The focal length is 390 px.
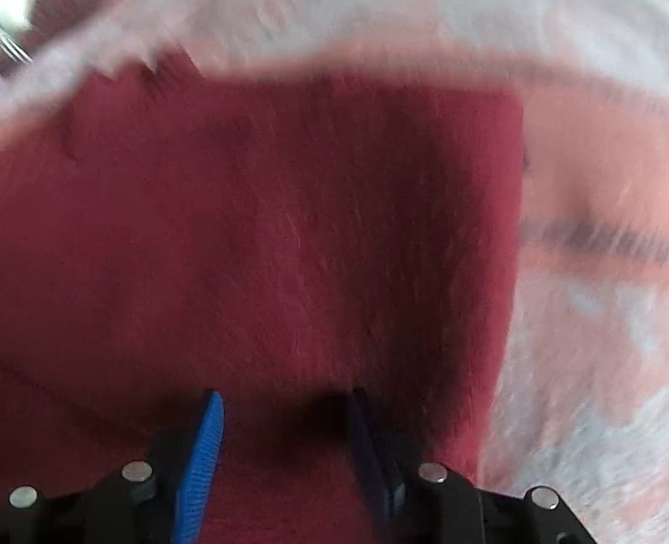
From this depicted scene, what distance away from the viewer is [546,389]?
124 millimetres

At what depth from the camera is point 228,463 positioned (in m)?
0.123

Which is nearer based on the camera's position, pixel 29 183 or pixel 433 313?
pixel 433 313

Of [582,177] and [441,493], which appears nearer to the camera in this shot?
[441,493]

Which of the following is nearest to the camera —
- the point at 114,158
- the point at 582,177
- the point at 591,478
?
the point at 591,478

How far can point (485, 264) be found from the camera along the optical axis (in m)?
0.124

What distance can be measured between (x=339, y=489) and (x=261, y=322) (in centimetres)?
6.5

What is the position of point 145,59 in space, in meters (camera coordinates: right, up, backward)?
(-0.152, 0.188, -0.267)

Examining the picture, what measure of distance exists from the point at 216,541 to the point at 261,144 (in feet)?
0.549

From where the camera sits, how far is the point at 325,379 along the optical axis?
0.417 feet

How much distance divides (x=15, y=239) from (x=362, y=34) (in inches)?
10.38

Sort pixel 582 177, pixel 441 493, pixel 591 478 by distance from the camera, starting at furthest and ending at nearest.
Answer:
pixel 582 177
pixel 591 478
pixel 441 493

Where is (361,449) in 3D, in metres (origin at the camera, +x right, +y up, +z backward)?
(0.008, -0.047, -0.096)

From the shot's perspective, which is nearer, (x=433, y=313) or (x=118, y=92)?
(x=433, y=313)

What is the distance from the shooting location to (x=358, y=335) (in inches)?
5.12

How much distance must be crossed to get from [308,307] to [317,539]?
0.270 feet

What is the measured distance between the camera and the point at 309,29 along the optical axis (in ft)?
0.784

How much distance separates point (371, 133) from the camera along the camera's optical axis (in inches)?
5.85

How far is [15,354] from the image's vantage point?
15.4 cm

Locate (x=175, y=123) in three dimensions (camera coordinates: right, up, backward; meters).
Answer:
(-0.086, 0.086, -0.194)

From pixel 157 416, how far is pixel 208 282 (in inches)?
2.25

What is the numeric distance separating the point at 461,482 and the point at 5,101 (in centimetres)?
58.3

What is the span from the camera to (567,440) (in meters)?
0.115
